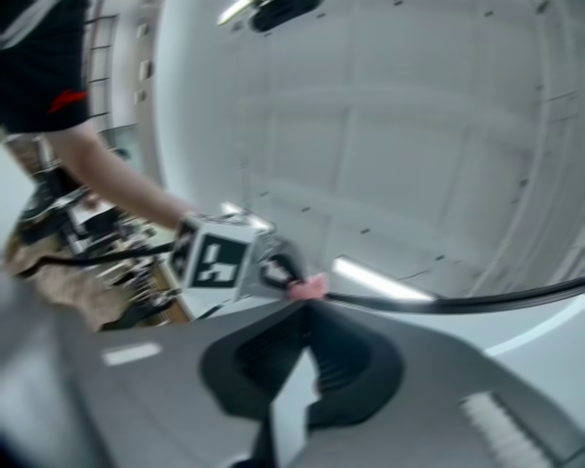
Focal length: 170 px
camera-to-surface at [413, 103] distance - 1.23 metres
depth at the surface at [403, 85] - 1.20 metres
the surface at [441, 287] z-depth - 1.73 metres
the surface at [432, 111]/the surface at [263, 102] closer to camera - The surface at [432, 111]
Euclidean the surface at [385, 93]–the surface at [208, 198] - 3.98 metres
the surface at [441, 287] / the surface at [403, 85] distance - 2.56 metres
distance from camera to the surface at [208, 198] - 3.78 metres
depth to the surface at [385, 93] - 1.36 metres
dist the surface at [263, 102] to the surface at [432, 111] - 2.58 metres
